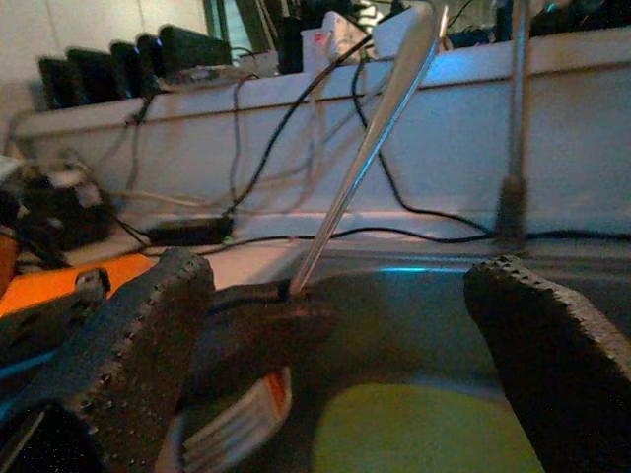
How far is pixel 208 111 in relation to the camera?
0.607m

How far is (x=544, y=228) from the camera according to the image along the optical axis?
0.489 metres

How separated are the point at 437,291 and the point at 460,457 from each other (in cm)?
17.2

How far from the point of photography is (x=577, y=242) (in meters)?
0.467

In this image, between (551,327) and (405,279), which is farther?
(405,279)

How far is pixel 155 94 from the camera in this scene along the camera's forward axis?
60.8 cm

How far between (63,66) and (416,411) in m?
0.865

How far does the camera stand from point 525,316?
0.080 metres

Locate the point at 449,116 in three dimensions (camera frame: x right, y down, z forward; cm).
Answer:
(16.5, -14.4, 48.4)

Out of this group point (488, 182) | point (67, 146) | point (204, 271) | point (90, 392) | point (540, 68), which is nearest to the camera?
point (90, 392)

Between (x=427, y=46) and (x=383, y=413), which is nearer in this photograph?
(x=427, y=46)

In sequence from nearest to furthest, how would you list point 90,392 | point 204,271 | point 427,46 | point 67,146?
point 90,392
point 204,271
point 427,46
point 67,146

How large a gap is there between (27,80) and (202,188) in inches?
19.76

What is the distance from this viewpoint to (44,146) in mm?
806

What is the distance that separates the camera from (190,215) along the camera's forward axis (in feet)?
2.238

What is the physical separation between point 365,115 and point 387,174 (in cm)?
9.2

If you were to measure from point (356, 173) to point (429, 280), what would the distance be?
350 mm

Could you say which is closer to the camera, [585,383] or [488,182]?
[585,383]

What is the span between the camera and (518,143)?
1.432 feet

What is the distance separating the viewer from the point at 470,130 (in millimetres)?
481

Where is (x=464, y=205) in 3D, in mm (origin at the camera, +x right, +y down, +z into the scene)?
(197, -37, 519)

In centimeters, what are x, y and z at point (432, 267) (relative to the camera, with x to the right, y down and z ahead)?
(13.8, 4.1, 46.7)

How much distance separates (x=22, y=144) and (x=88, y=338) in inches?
37.86
